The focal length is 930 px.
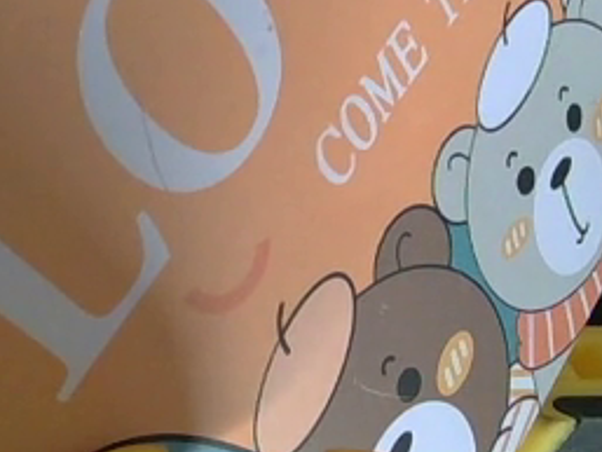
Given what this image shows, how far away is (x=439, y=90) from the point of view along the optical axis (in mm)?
114

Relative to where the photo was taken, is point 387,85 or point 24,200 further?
point 387,85

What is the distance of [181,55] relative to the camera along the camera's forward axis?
8.5cm

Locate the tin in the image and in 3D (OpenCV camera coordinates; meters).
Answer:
(90, 57), at (-0.018, -0.015, 0.078)

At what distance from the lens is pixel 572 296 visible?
0.490 ft

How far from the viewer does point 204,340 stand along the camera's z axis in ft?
0.31

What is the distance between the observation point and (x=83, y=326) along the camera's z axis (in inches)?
3.33

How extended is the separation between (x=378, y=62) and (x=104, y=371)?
4.6cm

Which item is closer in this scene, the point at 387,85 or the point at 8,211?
the point at 8,211

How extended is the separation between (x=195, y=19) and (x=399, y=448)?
0.07m

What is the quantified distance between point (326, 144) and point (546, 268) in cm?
5.5

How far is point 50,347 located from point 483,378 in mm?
73

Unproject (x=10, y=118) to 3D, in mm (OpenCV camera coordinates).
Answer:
(-24, -9, 74)

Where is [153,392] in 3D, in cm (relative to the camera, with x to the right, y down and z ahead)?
(-1.5, 1.6, 9.2)

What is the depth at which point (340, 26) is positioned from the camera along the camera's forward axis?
0.325ft

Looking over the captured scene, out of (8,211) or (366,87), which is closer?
(8,211)

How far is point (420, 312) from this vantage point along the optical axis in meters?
0.12

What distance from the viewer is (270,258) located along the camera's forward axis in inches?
3.92
